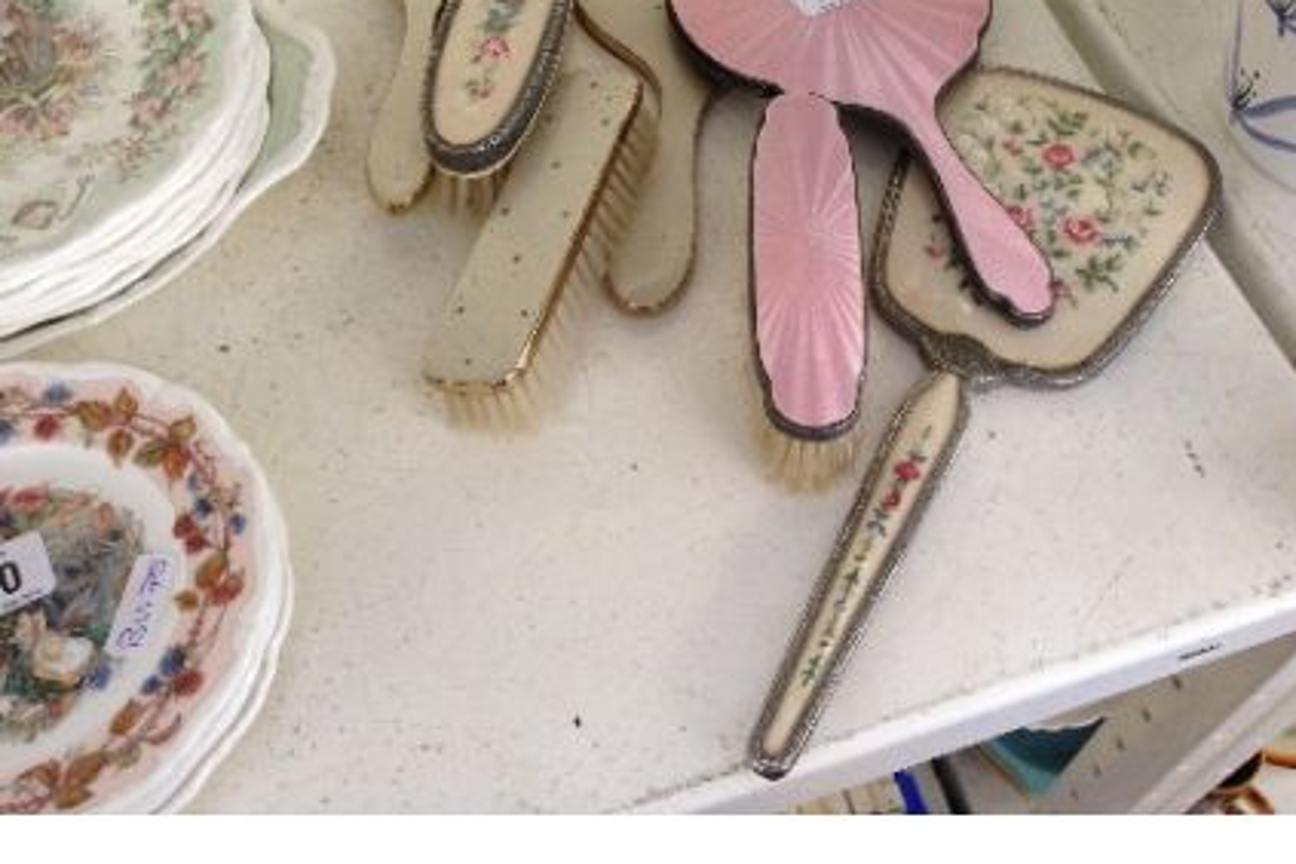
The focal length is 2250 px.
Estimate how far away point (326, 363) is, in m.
0.91
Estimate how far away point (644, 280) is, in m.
0.91
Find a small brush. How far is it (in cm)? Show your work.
Pixel: (807, 289)
Endpoints: (801, 96), (813, 488)
Size in the image = sqrt((813 - 801)^2 + (488 - 96)^2) = 392 px
Actual size: about 15.1 cm
Depth = focal length * actual size / size in the image = 2250 * 15.1 / 392 = 86.7 cm
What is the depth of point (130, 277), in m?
0.89
